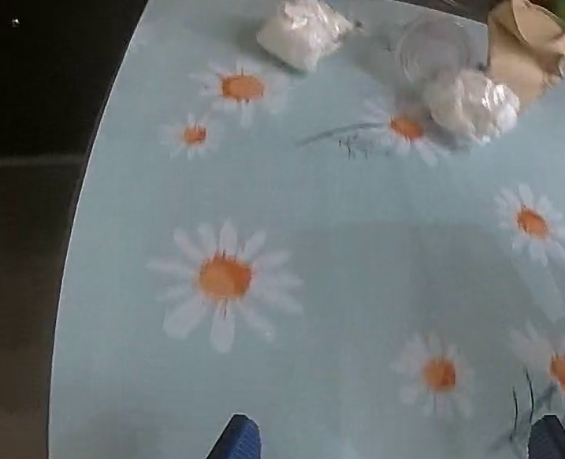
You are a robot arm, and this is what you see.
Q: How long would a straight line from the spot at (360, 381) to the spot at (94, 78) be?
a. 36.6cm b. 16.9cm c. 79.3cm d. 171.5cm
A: a.
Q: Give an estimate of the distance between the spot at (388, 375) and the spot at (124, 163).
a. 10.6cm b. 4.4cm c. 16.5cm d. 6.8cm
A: c.
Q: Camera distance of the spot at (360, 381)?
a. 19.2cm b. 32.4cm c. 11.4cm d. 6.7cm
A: a.
